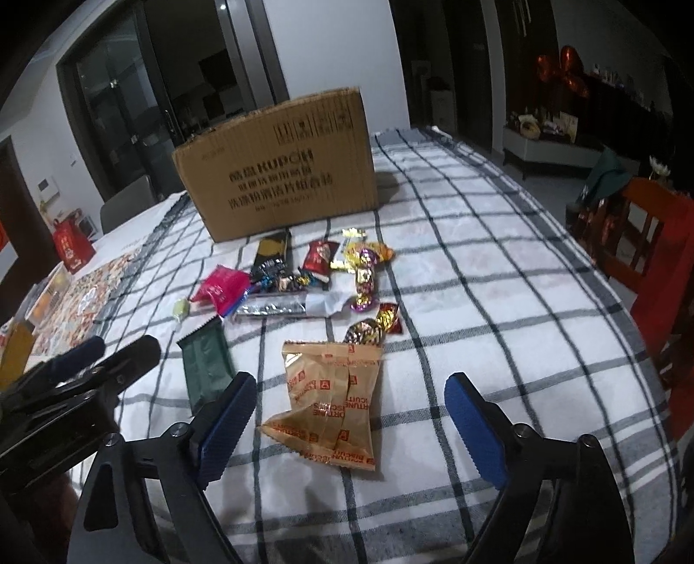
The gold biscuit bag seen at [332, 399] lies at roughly 137 millimeters from the camera.
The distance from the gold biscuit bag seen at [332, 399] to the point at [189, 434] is 84 millimeters.
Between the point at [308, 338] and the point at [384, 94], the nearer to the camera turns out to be the point at [308, 338].
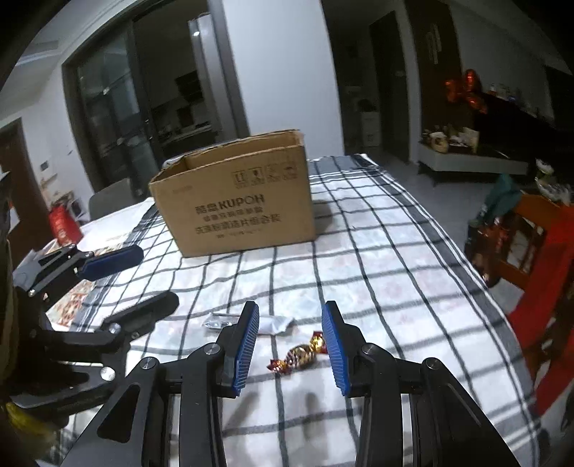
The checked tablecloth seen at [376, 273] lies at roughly 272 millimeters from the camera.
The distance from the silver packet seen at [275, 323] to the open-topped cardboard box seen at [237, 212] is 164 millimeters.
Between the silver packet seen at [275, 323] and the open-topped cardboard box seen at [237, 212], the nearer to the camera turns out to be the silver packet.
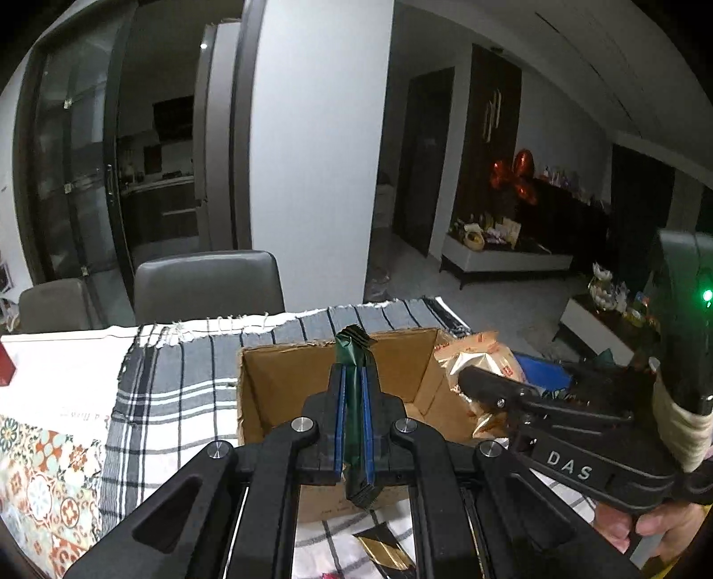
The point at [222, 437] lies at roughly 316 millimeters from the camera.
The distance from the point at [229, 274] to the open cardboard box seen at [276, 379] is 372 millimeters.
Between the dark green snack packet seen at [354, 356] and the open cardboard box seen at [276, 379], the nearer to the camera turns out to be the dark green snack packet.
